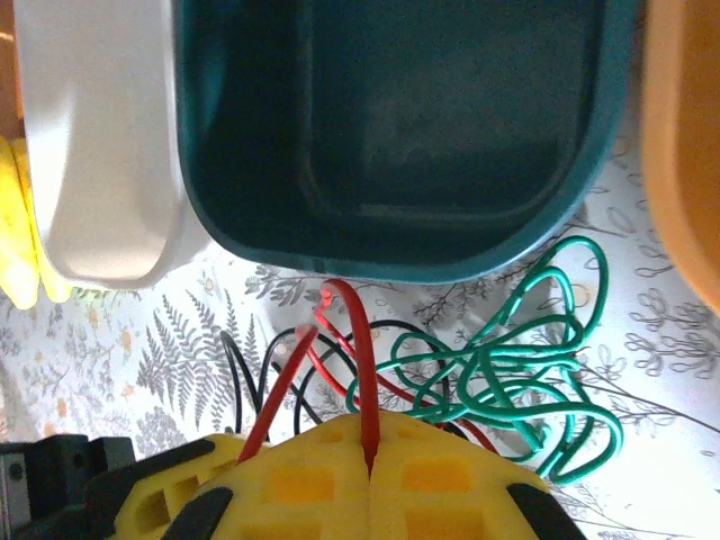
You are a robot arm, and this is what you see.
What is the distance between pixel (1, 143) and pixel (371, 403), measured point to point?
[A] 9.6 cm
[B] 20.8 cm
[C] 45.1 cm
[C] 45.1 cm
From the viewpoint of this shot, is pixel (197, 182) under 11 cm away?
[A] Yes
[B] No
[B] No
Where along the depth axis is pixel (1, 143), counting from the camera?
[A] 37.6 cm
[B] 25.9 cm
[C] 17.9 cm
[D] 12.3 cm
[A] 37.6 cm
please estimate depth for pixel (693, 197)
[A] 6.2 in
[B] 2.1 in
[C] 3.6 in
[C] 3.6 in
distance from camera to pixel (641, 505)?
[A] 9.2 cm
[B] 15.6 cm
[B] 15.6 cm
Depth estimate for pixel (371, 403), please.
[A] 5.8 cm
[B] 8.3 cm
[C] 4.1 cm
[B] 8.3 cm
